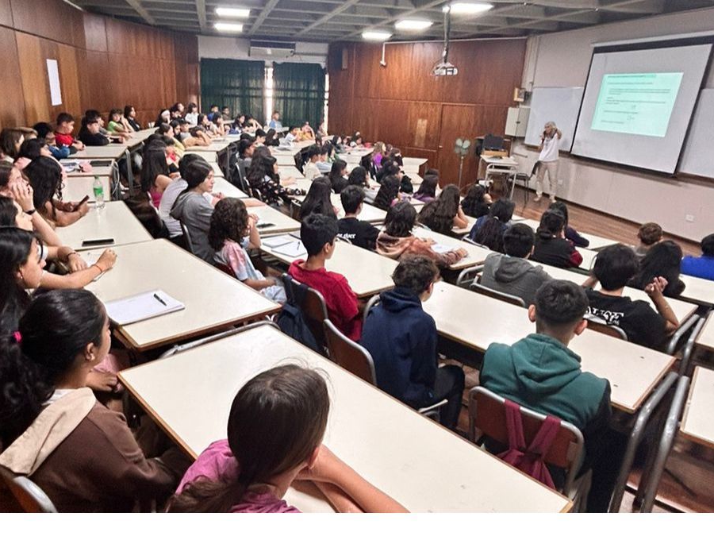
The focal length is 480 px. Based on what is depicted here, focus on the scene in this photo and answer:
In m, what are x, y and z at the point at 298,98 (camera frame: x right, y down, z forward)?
(-1.76, -5.02, 14.06)

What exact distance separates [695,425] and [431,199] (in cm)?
407

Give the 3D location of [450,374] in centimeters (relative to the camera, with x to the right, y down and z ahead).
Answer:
(44, 51, 234)

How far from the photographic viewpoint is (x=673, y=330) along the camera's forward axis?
8.67ft

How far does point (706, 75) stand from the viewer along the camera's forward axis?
644cm

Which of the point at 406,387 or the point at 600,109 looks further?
the point at 600,109

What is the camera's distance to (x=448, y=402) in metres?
2.26

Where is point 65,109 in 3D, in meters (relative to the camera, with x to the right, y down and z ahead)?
(-4.45, -2.42, 6.94)

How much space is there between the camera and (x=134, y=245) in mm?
2887

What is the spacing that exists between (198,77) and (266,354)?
42.8ft

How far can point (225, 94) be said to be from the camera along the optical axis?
13.5 metres

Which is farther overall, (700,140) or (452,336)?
(700,140)

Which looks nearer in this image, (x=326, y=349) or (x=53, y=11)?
(x=326, y=349)

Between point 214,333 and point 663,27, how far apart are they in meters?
7.87

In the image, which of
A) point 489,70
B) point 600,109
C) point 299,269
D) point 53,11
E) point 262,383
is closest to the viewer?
point 262,383

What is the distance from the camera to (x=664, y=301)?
2625mm

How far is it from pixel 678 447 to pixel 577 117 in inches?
284

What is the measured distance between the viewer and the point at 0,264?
1.64 meters

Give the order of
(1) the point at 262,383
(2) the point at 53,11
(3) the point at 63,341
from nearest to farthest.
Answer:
1. (1) the point at 262,383
2. (3) the point at 63,341
3. (2) the point at 53,11

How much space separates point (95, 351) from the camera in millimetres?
1348

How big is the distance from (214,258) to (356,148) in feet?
24.0

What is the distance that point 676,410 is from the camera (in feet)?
5.79

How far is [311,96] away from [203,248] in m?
11.8
